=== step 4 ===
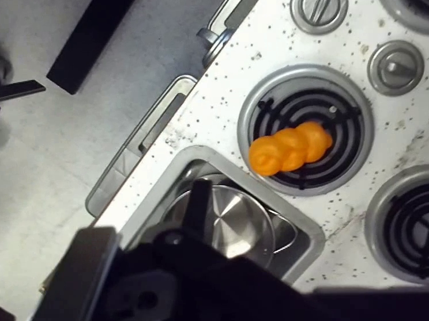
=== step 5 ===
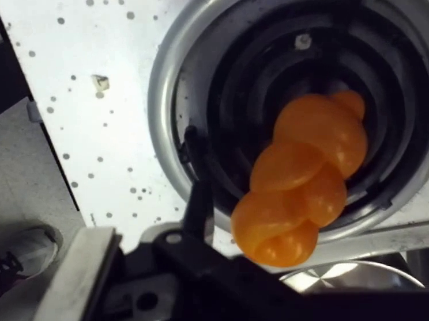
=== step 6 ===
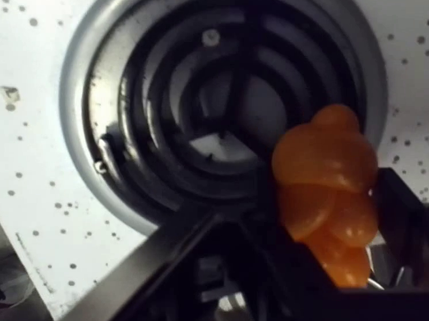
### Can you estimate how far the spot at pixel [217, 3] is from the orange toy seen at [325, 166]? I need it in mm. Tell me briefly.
Looks like 73mm.

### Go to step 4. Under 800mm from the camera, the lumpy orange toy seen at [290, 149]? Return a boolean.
True

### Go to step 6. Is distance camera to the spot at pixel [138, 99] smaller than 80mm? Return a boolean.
False

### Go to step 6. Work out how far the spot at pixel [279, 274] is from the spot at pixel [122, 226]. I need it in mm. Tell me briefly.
About 132mm, straight-line.

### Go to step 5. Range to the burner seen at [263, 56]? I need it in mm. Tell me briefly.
169mm, roughly.

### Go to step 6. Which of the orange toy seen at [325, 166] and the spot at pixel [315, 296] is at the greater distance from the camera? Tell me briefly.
Farther: the orange toy seen at [325, 166]

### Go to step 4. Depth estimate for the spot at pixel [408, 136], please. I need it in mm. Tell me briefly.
Looks like 407mm.

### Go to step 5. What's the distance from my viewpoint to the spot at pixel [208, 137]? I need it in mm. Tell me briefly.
Its depth is about 185mm.

